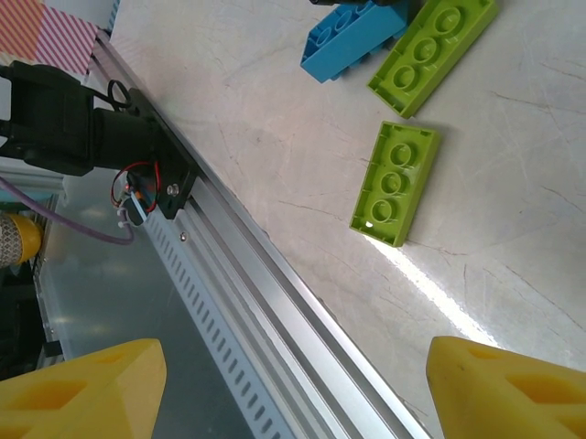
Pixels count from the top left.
Tell me how much farther the gripper must advance to line up with the loose green brick near (396, 182). Round it. Write numbers in words.
Five inches.
How much should the claw move across and up or down to aim at the loose green brick near (396, 182)? Round it. Write numbers in words.
Right by two inches, up by zero inches.
